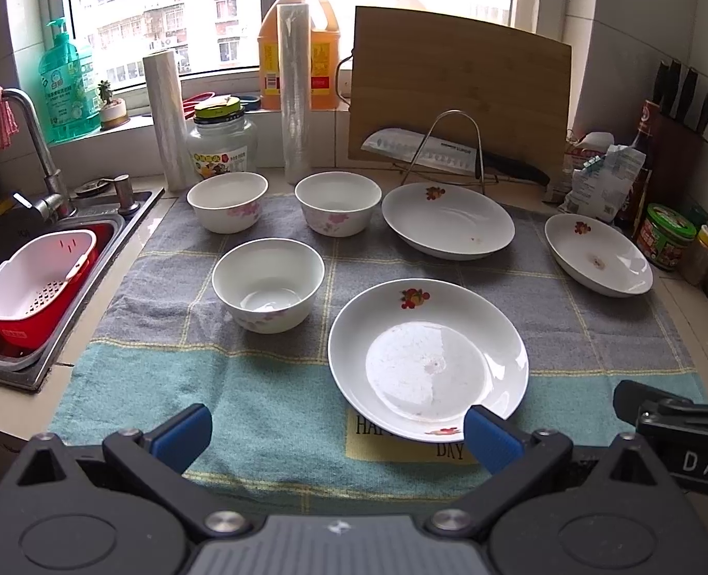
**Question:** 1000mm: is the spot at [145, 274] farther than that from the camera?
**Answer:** no

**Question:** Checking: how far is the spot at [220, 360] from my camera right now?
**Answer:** approximately 345mm

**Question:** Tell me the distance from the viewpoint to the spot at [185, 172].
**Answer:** approximately 593mm

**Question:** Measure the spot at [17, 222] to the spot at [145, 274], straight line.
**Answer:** approximately 423mm

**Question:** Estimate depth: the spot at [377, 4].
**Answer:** approximately 512mm

